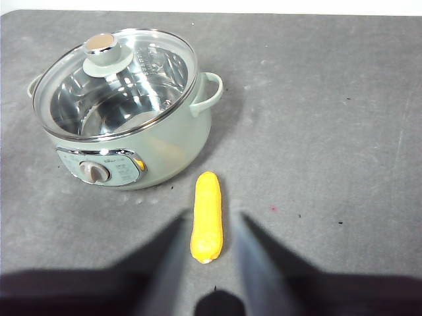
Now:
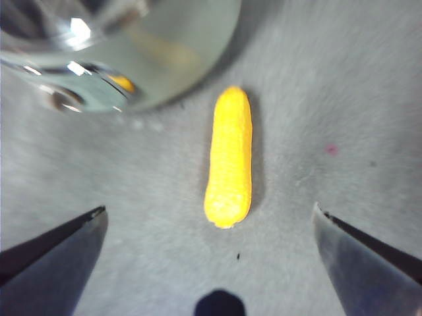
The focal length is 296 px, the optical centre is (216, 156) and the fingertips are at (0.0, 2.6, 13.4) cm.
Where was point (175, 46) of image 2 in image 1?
[171, 146]
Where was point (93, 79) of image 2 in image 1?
[123, 158]
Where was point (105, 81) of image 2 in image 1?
[130, 160]
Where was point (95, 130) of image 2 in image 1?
[105, 206]
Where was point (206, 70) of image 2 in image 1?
[189, 162]
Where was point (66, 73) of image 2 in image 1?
[106, 154]
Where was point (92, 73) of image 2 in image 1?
[123, 154]
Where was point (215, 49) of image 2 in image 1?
[195, 150]
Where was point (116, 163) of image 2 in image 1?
[121, 229]
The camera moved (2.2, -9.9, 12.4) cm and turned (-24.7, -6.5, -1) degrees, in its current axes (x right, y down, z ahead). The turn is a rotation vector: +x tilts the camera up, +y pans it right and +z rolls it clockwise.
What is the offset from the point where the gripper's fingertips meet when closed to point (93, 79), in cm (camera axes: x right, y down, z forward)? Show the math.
Same point in image 1: (123, 158)
Lens distortion: small
Without the rotation = (123, 158) rotated by (24.7, 6.5, 1) degrees = (153, 23)
Disparity in x = 153 - 93 = 60 px
Pixels from centre = 153 - 216 = -63 px
Depth = (focal length * move right - pixels from centre * move ahead) / disparity = (296 * 2.2 - (-63) * 12.4) / 60 = (651.2 - (-781.2)) / 60 = 1432.4 / 60 = 23.9 cm
Right of the camera = (x - centre x) * depth / focal length = (93 - 216) * 23.9 / 296 = -9.9 cm
Down from the camera = (y - centre y) * depth / focal length = (79 - 156) * 23.9 / 296 = -6.2 cm
Offset = (right, down, depth) - fingertips = (-9.9, -6.2, 23.9) - (0.0, 2.6, 13.4) = (-9.9, -8.8, 10.5) cm
If I closed now, would that point be between the fingertips? no
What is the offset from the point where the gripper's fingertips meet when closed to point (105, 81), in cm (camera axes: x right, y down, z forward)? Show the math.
Same point in image 1: (130, 160)
Lens distortion: small
Without the rotation = (130, 160) rotated by (24.7, 6.5, 1) degrees = (161, 25)
Disparity in x = 161 - 105 = 56 px
Pixels from centre = 161 - 216 = -55 px
Depth = (focal length * move right - pixels from centre * move ahead) / disparity = (296 * 2.2 - (-55) * 12.4) / 56 = (651.2 - (-682)) / 56 = 1333.2 / 56 = 23.8 cm
Right of the camera = (x - centre x) * depth / focal length = (105 - 216) * 23.8 / 296 = -8.9 cm
Down from the camera = (y - centre y) * depth / focal length = (81 - 156) * 23.8 / 296 = -6.0 cm
Offset = (right, down, depth) - fingertips = (-8.9, -6.0, 23.8) - (0.0, 2.6, 13.4) = (-8.9, -8.6, 10.4) cm
If I closed now, would that point be between the fingertips? no
